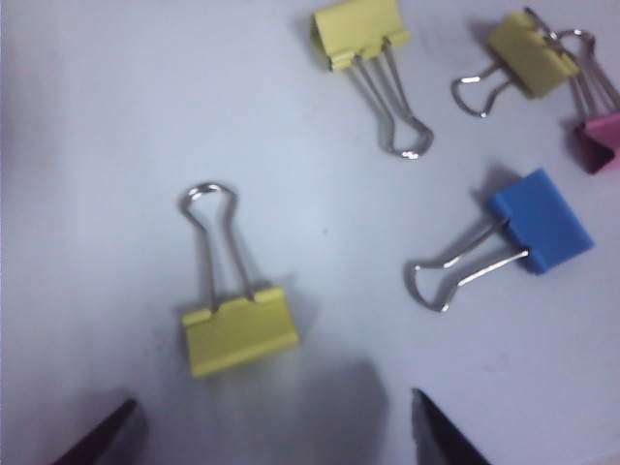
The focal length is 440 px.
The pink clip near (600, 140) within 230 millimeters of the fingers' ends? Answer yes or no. yes
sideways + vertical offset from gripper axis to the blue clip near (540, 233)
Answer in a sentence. It's 67 millimeters right and 23 millimeters up.
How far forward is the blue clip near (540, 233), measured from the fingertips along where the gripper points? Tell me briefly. Approximately 37 millimeters.
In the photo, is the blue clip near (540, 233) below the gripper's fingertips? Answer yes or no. No.
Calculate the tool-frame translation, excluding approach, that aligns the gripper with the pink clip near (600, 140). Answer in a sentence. Shift 88 millimeters right and 42 millimeters up.
